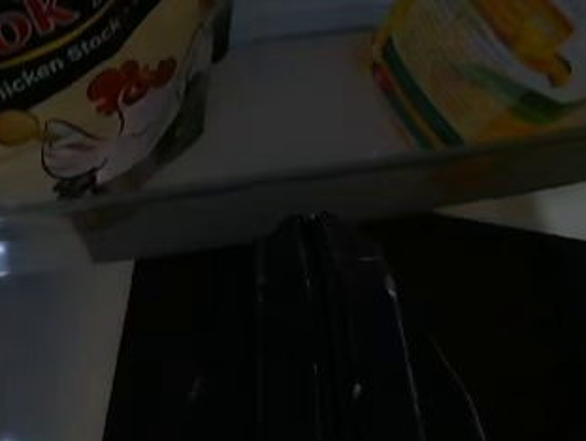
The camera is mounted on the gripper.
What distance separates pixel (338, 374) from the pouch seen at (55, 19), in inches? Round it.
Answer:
5 in
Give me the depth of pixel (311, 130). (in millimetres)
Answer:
300 mm
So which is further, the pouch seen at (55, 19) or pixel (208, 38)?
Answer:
pixel (208, 38)
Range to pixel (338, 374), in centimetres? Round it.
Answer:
8 cm
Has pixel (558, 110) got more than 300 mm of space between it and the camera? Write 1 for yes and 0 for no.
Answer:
0
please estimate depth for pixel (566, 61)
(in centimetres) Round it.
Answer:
20 cm
